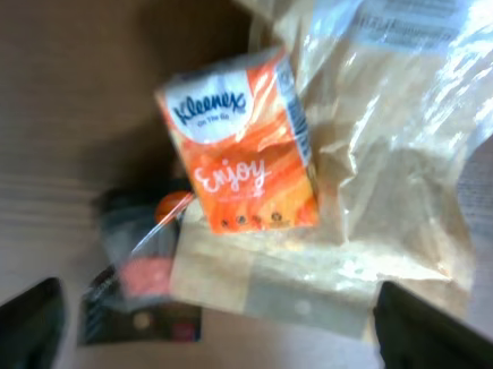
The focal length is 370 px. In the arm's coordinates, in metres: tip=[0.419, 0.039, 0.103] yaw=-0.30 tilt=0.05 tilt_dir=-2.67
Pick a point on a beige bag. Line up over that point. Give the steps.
Beige bag: pixel (430, 42)
Going straight down, the gripper lands at: (225, 178)
Error right in the image: about 0.072 m
Error up in the image: about 0.055 m
Image right, in the arm's axes = (cos(yaw), sin(yaw)) = (cos(-0.30), sin(-0.30)) = (0.955, -0.296)
Image up, in the arm's axes = (-sin(yaw), cos(yaw)) = (0.296, 0.955)
Move = error right * image right + error up * image up = 0.072 * (0.955, -0.296) + 0.055 * (0.296, 0.955) = (0.085, 0.031) m
Target = tip + move = (0.419, 0.039) + (0.085, 0.031) = (0.504, 0.070) m
Length of the move = sqrt(0.085^2 + 0.031^2) = 0.090 m
Already lined up (within 0.02 m)? 0.090 >= 0.02, so no
